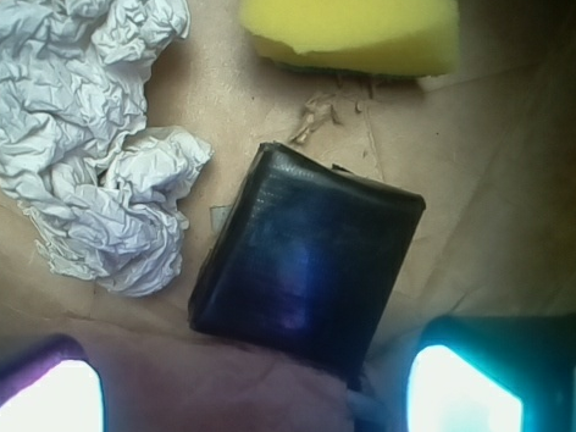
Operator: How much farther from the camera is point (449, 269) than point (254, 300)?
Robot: 0.03 m
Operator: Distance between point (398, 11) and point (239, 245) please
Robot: 0.06 m
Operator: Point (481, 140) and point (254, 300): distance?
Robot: 0.07 m
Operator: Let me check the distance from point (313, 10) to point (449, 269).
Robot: 0.08 m
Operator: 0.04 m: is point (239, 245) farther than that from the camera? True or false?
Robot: true
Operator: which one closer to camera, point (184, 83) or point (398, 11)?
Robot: point (398, 11)
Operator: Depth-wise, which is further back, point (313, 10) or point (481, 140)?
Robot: point (481, 140)
